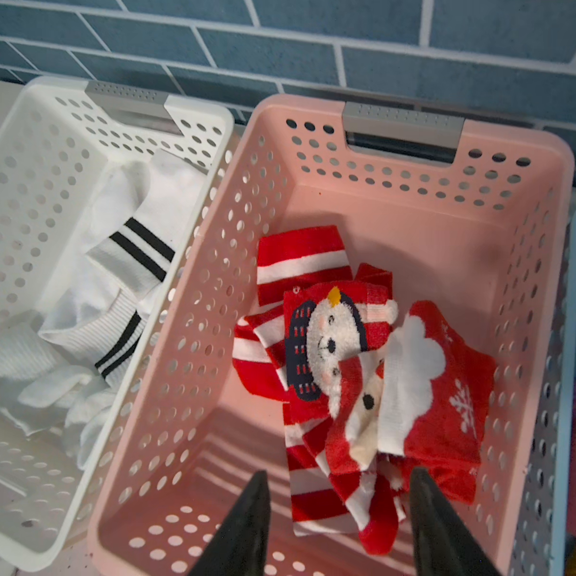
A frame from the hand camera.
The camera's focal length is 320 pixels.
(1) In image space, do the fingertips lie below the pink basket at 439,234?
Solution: Yes.
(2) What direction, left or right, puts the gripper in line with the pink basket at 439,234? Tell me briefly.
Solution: To grasp the pink basket at 439,234, the jaws have to slide right.
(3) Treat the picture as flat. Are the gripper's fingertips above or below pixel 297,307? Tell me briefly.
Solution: In the picture, the gripper's fingertips are below pixel 297,307.
